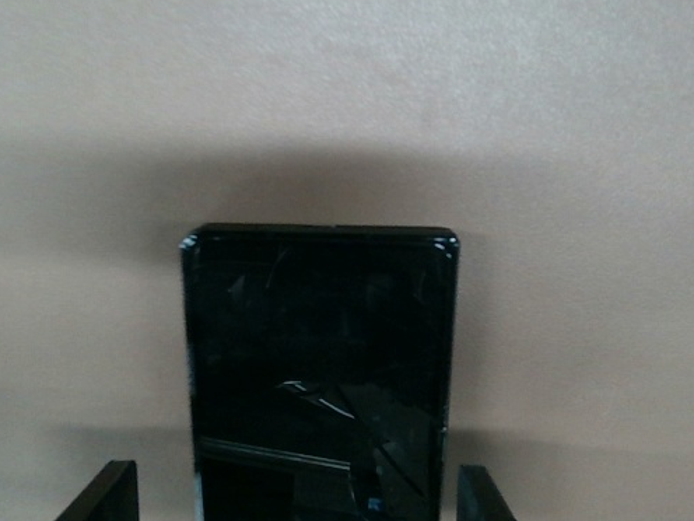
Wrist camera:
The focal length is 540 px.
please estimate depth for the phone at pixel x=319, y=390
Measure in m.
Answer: roughly 0.143 metres
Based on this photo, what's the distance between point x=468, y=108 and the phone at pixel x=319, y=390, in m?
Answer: roughly 0.081 metres
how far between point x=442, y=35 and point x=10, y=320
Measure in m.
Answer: roughly 0.138 metres
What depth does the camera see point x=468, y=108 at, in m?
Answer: roughly 0.135 metres
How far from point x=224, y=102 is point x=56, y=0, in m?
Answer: roughly 0.046 metres
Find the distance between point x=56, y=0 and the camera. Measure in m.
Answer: roughly 0.128 metres
